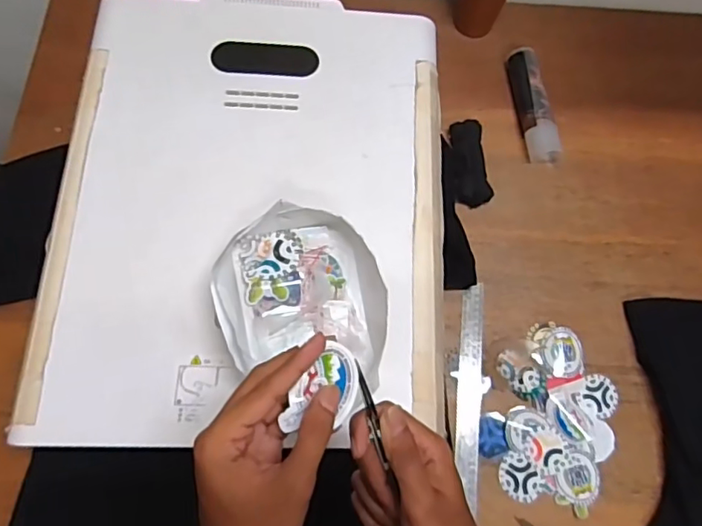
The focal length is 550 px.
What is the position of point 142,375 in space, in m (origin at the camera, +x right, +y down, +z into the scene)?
(-0.196, 0.105, 0.543)

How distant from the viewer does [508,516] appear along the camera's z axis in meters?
0.675

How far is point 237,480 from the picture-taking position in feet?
1.121

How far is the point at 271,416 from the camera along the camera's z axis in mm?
388

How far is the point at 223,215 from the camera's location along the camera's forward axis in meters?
0.586

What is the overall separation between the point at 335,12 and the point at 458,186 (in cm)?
28.2

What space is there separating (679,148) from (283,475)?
2.583 ft

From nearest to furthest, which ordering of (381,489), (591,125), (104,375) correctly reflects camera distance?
(381,489), (104,375), (591,125)

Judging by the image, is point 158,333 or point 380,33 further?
point 380,33

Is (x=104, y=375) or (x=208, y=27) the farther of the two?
(x=208, y=27)

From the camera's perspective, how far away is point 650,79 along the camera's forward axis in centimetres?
84.4

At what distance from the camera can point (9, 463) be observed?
68.2 centimetres

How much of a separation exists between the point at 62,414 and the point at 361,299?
29.6 cm

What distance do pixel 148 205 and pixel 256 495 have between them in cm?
35.0

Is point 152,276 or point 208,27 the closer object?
point 152,276

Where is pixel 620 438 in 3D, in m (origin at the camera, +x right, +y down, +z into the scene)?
(0.346, 0.224, 0.707)

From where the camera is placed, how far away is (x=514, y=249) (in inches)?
30.29

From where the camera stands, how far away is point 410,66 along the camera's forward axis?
2.094 ft

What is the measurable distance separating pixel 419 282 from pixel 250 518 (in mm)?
303

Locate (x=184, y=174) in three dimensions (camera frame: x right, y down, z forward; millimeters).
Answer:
(-177, -95, 597)

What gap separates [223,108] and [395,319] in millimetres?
303

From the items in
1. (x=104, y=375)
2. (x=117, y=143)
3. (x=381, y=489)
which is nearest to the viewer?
(x=381, y=489)

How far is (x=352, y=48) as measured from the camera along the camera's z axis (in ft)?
2.102
